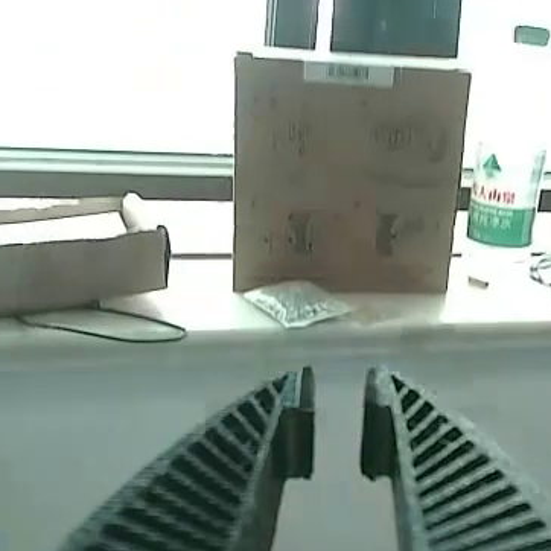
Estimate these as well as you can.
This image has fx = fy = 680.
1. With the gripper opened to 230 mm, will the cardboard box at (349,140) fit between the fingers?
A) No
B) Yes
B
